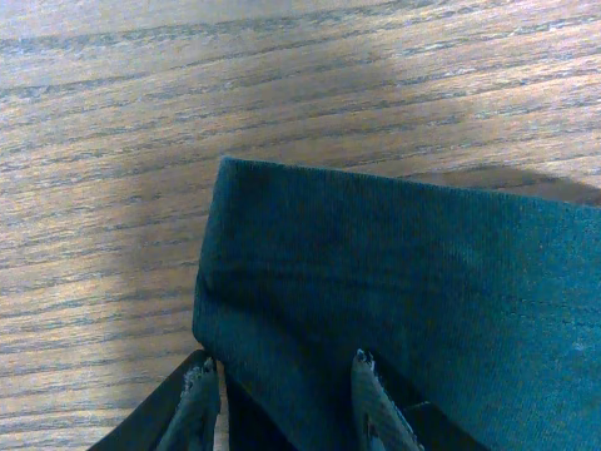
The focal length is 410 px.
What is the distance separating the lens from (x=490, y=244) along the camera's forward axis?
0.093m

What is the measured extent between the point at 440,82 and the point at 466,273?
4.6cm

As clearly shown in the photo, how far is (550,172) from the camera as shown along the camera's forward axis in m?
0.098

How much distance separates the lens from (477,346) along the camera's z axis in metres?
0.095

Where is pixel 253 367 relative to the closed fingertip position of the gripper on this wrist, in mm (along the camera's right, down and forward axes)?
(-6, -1, 0)

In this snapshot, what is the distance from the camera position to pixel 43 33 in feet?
0.344

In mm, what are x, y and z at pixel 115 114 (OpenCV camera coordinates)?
(-48, -29, 103)

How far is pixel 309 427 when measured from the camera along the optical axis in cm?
9.6

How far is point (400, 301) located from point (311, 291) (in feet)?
0.068

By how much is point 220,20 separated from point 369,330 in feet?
0.280

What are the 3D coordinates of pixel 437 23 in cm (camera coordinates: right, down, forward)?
(3.3, -4.9, 10.0)

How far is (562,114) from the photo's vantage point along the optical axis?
3.85 inches

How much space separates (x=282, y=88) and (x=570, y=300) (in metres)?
0.084

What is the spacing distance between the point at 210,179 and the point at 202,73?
0.027 m

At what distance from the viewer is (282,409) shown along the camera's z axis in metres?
0.095

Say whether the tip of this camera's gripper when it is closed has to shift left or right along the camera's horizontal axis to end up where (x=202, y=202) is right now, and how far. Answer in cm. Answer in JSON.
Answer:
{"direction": "left", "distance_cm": 2.0}

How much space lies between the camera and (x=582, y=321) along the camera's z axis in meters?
0.094

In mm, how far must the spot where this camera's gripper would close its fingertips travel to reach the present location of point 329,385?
12

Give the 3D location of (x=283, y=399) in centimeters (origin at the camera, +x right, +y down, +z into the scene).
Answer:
(-0.4, 4.1, 9.5)

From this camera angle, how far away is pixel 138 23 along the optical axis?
0.340ft

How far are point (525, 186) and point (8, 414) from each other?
0.469 feet
